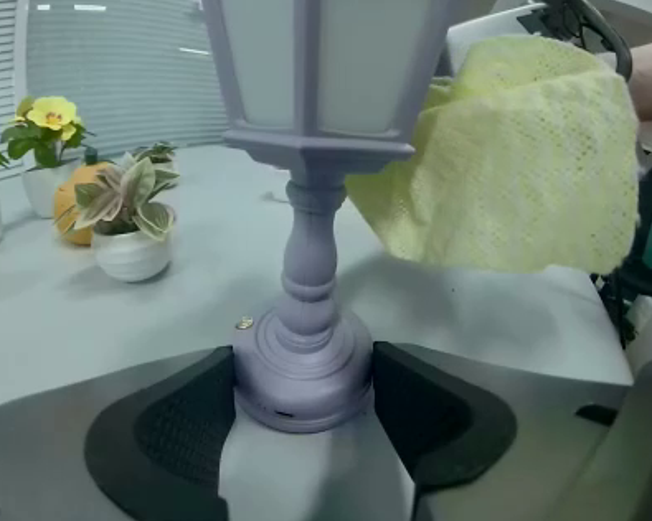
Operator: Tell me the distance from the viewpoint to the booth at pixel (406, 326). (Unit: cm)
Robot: The camera can't see the booth from here.
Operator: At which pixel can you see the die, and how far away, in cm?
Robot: I can't see the die here.
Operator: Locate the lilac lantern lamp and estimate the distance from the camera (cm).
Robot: (314, 12), 3.1 cm
